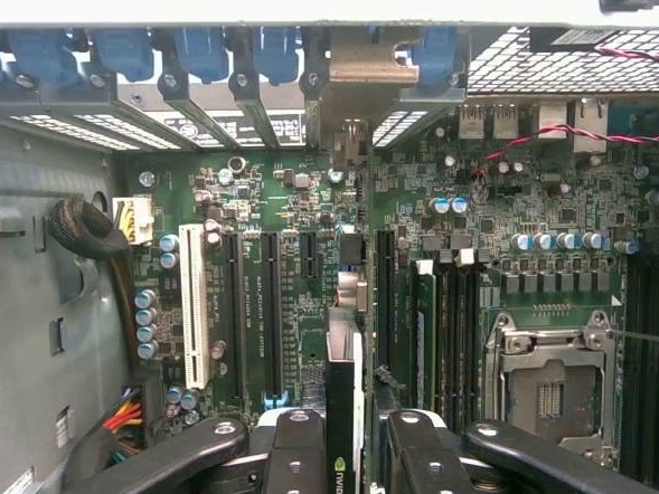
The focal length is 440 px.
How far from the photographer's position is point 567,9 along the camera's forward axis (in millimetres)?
88

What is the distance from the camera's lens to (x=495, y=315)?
24.7 cm

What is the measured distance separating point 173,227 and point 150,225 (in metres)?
0.012

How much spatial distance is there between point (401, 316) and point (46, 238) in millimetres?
173

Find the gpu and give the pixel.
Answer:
(346, 358)

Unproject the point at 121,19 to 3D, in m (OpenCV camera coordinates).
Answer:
(-0.041, -0.045, 0.085)

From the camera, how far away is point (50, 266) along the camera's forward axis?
0.175 m

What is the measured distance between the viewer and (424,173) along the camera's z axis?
0.782 ft

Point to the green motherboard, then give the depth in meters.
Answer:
(306, 196), 0.236 meters

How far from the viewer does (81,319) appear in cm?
19.7

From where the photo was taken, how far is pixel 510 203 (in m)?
0.242

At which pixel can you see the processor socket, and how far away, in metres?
(551, 391), 0.251 metres

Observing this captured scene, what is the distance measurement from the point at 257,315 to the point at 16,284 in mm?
115

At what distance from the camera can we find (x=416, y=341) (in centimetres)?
24.2

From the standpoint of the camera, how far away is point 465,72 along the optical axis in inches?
5.05

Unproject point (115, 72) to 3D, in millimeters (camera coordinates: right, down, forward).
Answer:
(-57, -47, 115)

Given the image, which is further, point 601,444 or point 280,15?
point 601,444

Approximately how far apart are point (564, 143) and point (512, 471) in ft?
0.590

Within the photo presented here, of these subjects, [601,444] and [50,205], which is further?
[601,444]
